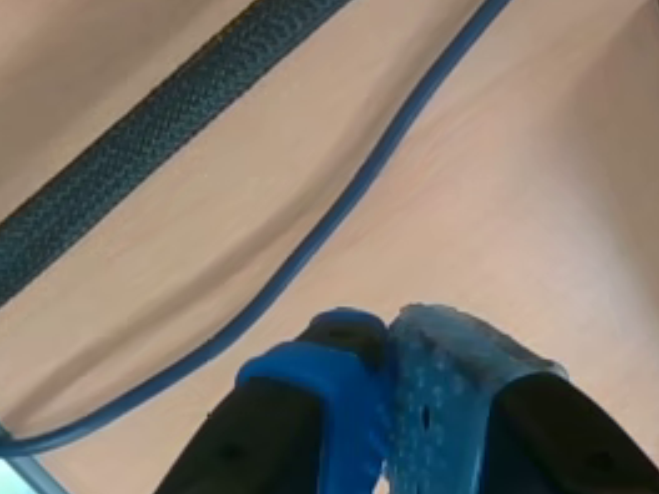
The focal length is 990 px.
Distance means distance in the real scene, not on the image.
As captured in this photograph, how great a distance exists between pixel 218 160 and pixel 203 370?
0.215 ft

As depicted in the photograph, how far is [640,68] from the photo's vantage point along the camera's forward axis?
299 mm

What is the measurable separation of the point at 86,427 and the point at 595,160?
0.173 m

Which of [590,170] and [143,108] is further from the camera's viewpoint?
[590,170]

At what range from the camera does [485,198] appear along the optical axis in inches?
11.83

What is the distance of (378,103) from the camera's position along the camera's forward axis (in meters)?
0.280

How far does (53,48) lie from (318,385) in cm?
17.3

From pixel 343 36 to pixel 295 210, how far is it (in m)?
0.051

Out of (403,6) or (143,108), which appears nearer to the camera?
(143,108)

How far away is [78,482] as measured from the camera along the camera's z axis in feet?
0.970

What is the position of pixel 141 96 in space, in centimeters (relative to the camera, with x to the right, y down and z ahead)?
(-5.0, -4.0, 26.1)

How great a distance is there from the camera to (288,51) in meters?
0.246

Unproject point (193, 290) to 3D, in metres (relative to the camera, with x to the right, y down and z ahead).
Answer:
(-0.040, 0.013, 0.285)

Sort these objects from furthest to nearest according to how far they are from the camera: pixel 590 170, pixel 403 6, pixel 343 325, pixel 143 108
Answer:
pixel 590 170
pixel 403 6
pixel 143 108
pixel 343 325

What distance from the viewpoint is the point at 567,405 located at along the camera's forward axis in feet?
0.329

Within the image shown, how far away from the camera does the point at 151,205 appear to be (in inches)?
10.72

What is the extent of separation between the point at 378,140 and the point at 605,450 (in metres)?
0.196

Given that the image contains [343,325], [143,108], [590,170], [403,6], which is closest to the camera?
[343,325]

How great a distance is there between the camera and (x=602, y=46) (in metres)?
0.293

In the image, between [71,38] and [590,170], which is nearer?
[71,38]

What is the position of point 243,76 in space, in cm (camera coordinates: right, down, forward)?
(-2.1, -4.2, 24.4)

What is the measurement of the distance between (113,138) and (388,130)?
0.263ft

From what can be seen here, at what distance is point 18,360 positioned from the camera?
0.910 feet
